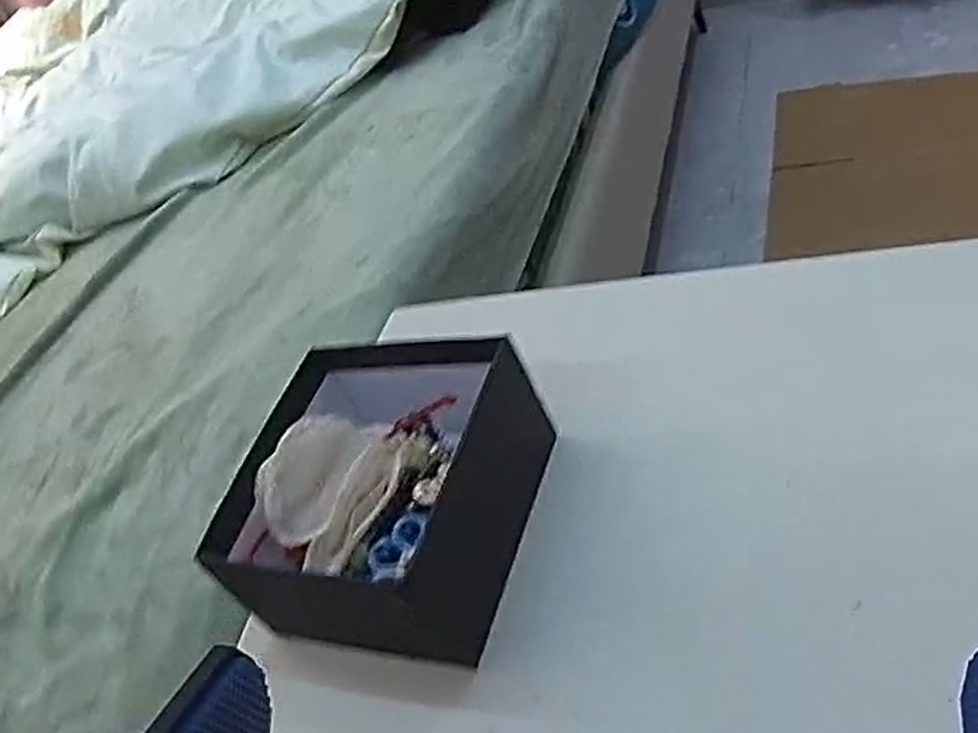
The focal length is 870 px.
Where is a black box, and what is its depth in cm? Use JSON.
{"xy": [440, 613], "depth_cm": 29.1}
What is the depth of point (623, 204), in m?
0.972
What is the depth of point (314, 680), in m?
0.327
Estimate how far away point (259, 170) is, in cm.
72.8
